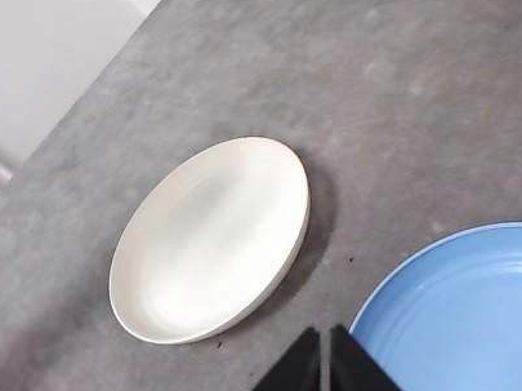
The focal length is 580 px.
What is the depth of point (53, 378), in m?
0.513
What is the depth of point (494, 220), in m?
0.393
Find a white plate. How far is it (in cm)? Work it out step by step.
Location: (213, 239)
Opposite edges: (125, 328), (296, 156)
Apparent size = √((296 - 125)² + (328 - 156)²) = 243 px
True size ≈ 19.5 cm
Distance = focal length × true size / apparent size = 580 × 19.5 / 243 = 46.5 cm
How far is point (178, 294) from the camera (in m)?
0.492
